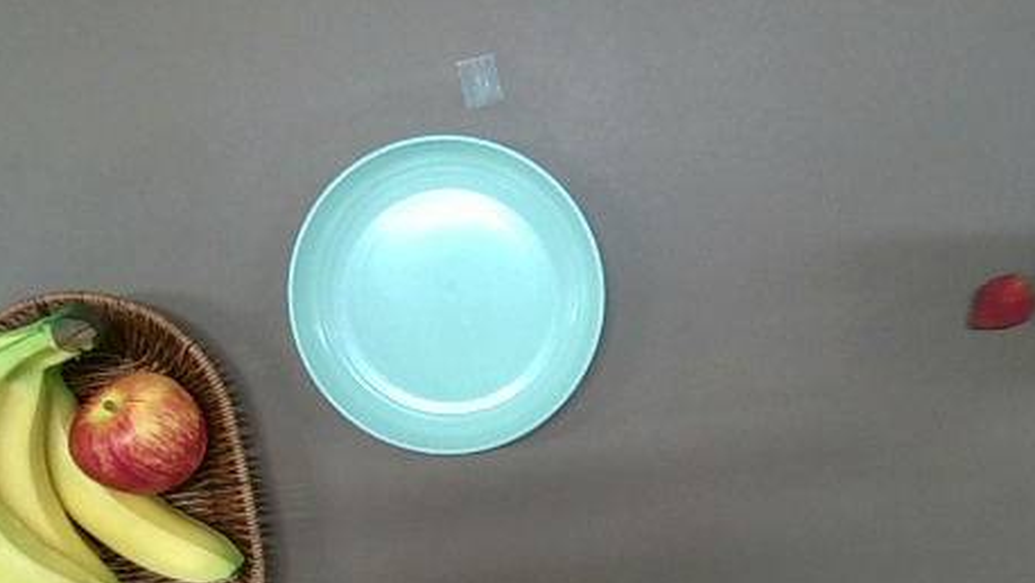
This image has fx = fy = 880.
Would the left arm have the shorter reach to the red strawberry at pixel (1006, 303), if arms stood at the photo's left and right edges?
no
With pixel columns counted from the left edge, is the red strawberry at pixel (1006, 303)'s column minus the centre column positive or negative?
positive
